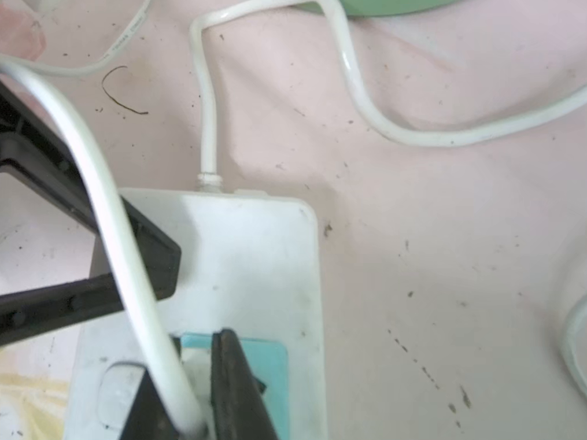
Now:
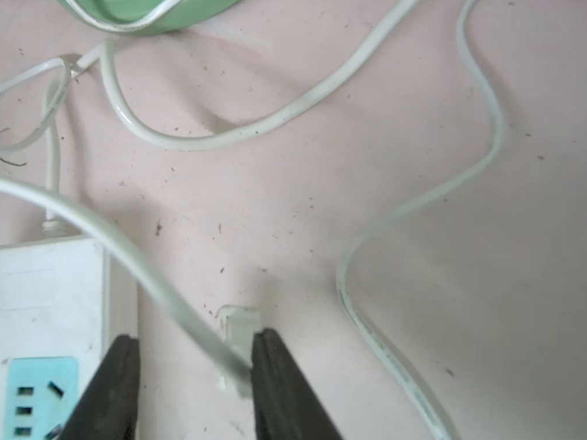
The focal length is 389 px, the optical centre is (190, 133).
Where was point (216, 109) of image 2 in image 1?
[400, 110]
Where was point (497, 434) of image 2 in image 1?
out of view
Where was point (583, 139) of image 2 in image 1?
out of view
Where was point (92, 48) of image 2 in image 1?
[242, 7]
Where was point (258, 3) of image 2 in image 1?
[448, 17]
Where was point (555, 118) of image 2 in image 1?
out of view
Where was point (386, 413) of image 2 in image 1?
out of view
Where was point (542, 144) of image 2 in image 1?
out of view
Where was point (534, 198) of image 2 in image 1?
out of view
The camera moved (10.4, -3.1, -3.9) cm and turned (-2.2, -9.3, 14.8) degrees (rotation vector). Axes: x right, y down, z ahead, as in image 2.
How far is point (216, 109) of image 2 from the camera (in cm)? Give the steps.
Same point in image 1: (400, 110)
Lens distortion: small
Corrected for the turn = (400, 110) rotated by (2.2, 9.3, -14.8) degrees = (474, 24)
Parallax in x = 474 − 216 = 258 px
Pixels from centre = 474 − 190 = 284 px
Depth = (focal length × move right − pixels from centre × move ahead) / parallax = (389 × 10.4 − 284 × (-3.9)) / 258 = (4045.6 − (-1107.6)) / 258 = 5153.2 / 258 = 20.0 cm
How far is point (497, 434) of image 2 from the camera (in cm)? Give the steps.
Same point in image 1: out of view, so can't triangulate
Depth by eye ≈ 12.8 cm
